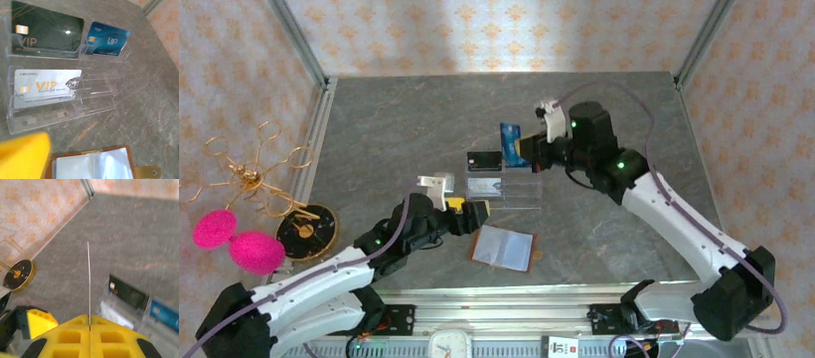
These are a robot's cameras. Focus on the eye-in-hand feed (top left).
fingertips to the grey-white credit card at 47,88 (cm): 14.0
the black card at 45,31 left/right from fingers (cm; count right as positive): -8.2
the black card at 45,31 ahead of fingertips along the tool axis (cm): 11.8
